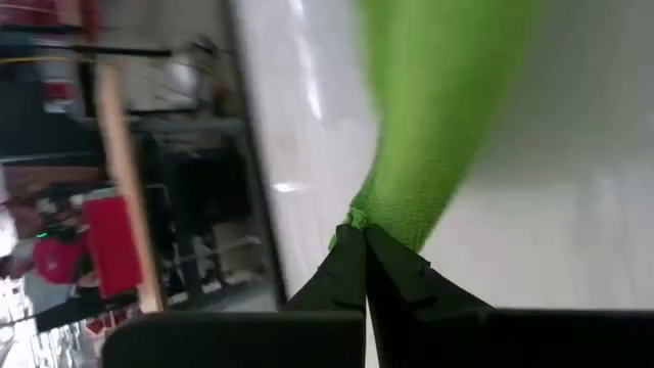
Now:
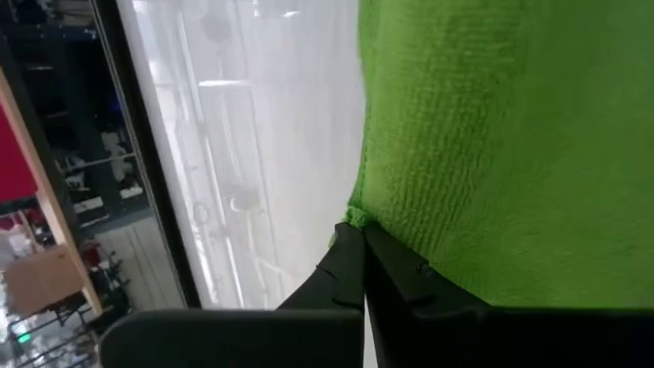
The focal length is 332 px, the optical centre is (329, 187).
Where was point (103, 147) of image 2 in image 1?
[194, 243]
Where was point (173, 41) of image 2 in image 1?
[294, 140]
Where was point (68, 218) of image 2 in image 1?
[164, 305]
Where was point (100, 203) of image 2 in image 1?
[186, 298]
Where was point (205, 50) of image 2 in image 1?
[317, 142]
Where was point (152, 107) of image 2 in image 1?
[273, 184]
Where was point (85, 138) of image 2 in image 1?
[181, 235]
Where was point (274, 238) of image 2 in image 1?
hidden
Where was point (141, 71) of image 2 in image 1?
[268, 162]
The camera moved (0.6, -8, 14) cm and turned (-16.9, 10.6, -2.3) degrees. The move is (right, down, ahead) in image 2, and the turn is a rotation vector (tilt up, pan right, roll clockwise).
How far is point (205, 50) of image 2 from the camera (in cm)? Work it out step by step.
Same point in image 1: (317, 142)
Lens distortion: small
Without the rotation = (317, 142) rotated by (16.9, -10.6, 2.3) degrees = (254, 30)
Disparity in x = 254 − 205 = 49 px
Pixels from centre = 254 − 329 = -75 px
Depth = (focal length × move right − pixels from centre × move ahead) / disparity = (332 × 0.6 − (-75) × 14) / 49 = (199.2 − (-1050)) / 49 = 1249.2 / 49 = 25.5 cm
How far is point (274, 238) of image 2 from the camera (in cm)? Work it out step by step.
Same point in image 1: hidden, so can't triangulate
Depth by eye ≈ 27.7 cm
